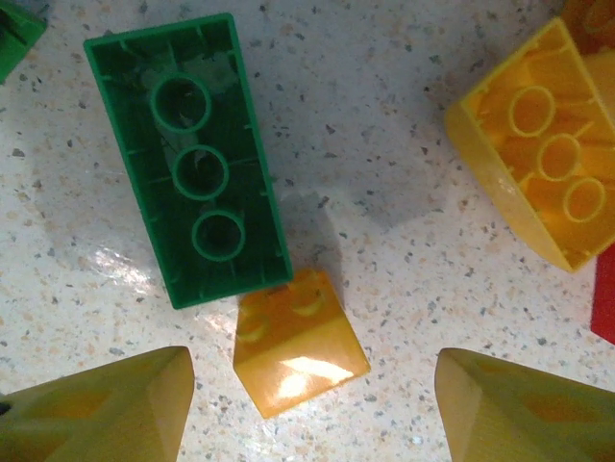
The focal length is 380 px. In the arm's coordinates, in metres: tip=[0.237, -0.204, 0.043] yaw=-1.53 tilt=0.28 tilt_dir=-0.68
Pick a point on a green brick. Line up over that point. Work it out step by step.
Green brick: at (171, 81)
Where the gripper would land: (311, 365)
Gap right in the picture ≈ -0.030 m
Gap up in the picture ≈ 0.067 m
Picture right, in the arm's axes = (cos(yaw), sin(yaw)) = (cos(-1.53), sin(-1.53)) = (0.041, -0.999)
Picture up, in the arm's axes = (-sin(yaw), cos(yaw)) = (0.999, 0.041)
Move = gap right * picture right + gap up * picture up = -0.030 * (0.041, -0.999) + 0.067 * (0.999, 0.041) = (0.066, 0.033) m
Goal = tip + move = (0.237, -0.204) + (0.066, 0.033) = (0.303, -0.171) m
Length of the move = sqrt(0.066^2 + 0.033^2) = 0.074 m
Already lined up (within 0.02 m)? 0.074 >= 0.02, so no
